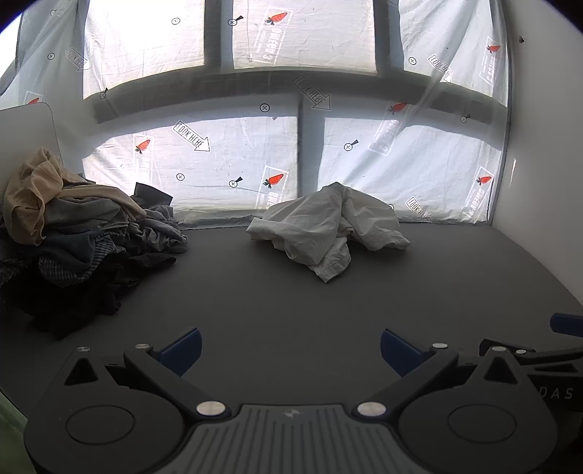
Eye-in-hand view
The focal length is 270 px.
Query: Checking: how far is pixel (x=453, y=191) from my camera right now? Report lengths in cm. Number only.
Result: 90.2
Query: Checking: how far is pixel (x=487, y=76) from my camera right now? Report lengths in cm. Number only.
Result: 62.1
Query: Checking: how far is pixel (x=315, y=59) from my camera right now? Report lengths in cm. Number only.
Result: 63.5
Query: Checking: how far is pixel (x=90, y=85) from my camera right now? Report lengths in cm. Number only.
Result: 56.8
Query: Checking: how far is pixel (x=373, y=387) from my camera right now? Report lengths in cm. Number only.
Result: 38.7
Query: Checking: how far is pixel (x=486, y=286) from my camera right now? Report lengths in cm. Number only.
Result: 59.6
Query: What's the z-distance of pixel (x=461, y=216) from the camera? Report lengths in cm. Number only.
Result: 94.3
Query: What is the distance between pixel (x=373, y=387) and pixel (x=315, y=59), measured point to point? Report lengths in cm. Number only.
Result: 83.6
